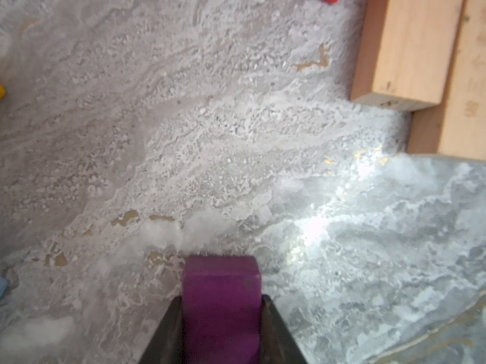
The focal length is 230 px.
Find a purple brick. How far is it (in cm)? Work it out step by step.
Pixel: (221, 281)
Opposite edges: (183, 320), (259, 320)
Size in the image = 259 - 183 = 76 px
Real size ≈ 2.7 cm
Distance from the camera = focal length · real size / size in the image = 230 · 2.7 / 76 = 8.2 cm
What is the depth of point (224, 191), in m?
0.094
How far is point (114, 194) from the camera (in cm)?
9.5
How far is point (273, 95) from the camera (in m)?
0.092
